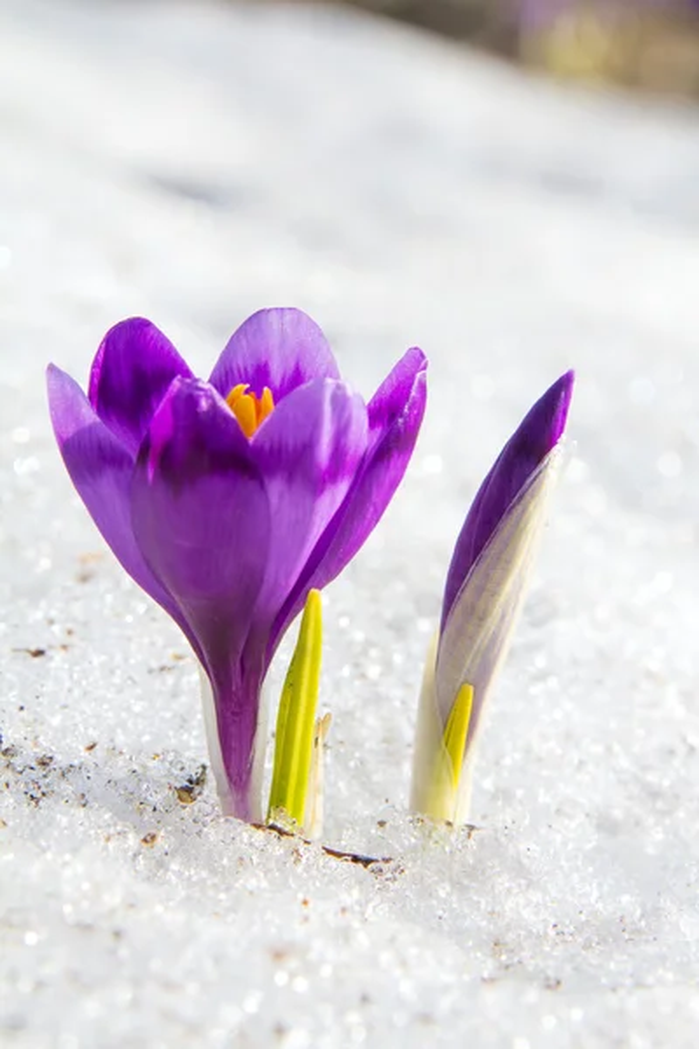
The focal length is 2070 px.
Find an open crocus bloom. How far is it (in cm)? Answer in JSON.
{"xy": [233, 492], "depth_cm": 28.7}
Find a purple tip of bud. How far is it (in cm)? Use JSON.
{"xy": [509, 481], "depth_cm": 31.8}
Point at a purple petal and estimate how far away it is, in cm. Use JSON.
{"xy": [367, 481], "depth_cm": 30.0}
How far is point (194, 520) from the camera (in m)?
0.29
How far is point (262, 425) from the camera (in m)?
0.29
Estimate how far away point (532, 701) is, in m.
0.40
